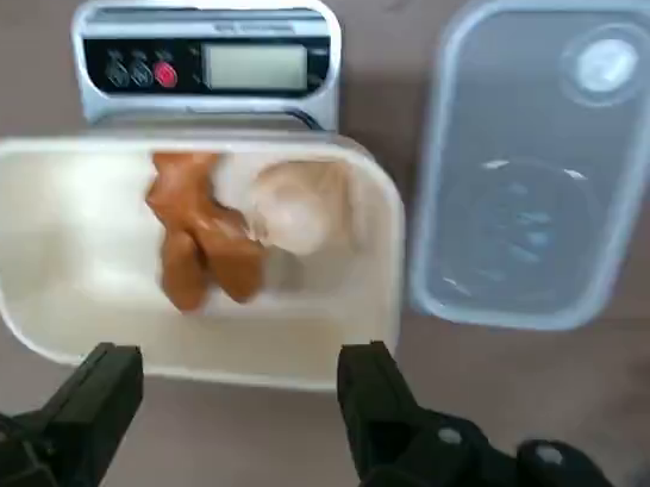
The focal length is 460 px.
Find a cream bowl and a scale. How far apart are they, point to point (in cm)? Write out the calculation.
Cream bowl: pixel (79, 319), depth: about 25.8 cm
Scale: pixel (211, 51), depth: about 24.6 cm
Gap in the image plane: about 16.5 cm
Depth gap = 25.8 - 24.6 = 1.2 cm
Total distance = sqrt(gap in the image plane^2 + depth gap^2) = sqrt(16.5^2 + 1.2^2) = 16.5 cm
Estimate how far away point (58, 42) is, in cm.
27.4
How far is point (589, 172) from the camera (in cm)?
25.0
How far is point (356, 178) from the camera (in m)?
0.213
